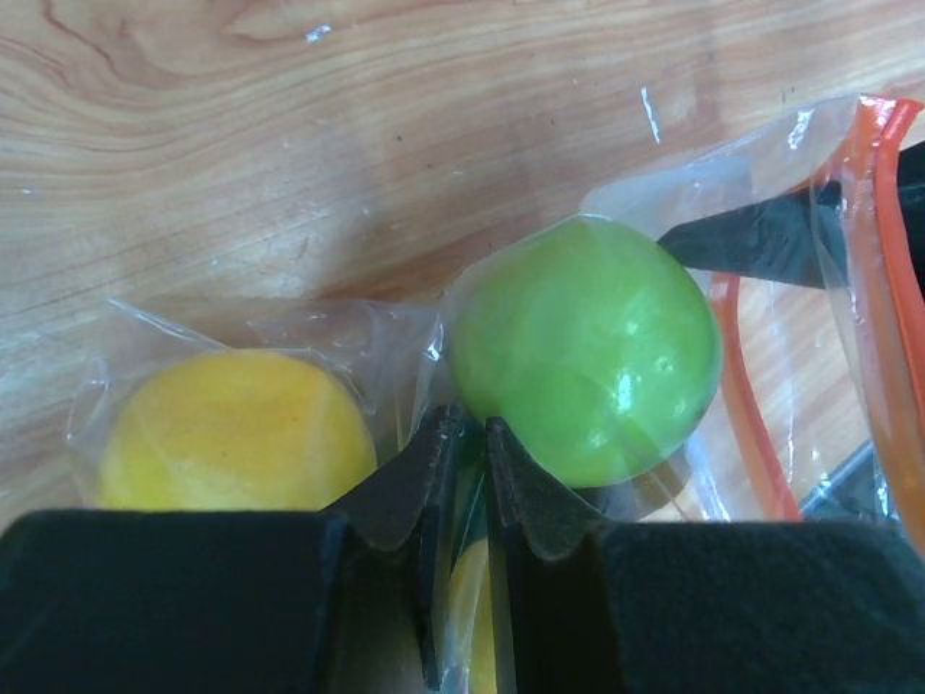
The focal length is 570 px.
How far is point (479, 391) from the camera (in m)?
0.144
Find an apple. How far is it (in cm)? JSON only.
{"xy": [586, 340], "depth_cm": 13.5}
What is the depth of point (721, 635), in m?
0.030
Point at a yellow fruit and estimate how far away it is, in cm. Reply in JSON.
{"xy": [233, 430], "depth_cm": 14.6}
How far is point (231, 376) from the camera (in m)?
0.154
